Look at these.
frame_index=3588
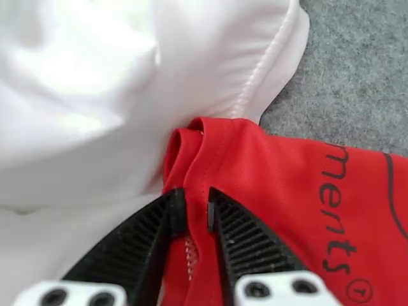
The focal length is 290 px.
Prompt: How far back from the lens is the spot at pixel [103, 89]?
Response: 70 mm

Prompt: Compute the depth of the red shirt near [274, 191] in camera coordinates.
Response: 128 mm

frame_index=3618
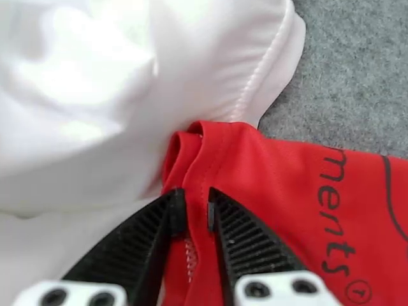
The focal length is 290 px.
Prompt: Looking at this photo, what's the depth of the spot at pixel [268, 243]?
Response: 92 mm

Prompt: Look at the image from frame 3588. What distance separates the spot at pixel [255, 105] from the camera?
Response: 149 mm

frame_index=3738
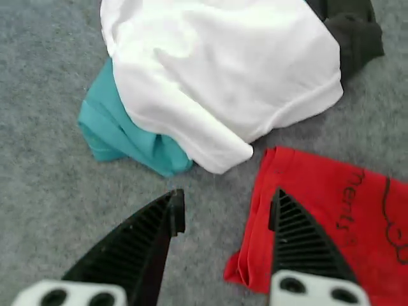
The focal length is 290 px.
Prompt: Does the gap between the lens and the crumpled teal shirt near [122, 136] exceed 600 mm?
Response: nope

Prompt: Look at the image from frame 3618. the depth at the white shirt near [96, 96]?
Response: 71 mm

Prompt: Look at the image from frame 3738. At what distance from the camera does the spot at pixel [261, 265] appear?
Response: 256 mm

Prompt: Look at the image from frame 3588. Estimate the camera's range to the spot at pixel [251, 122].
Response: 135 mm

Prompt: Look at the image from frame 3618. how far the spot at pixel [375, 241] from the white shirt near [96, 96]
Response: 139 mm

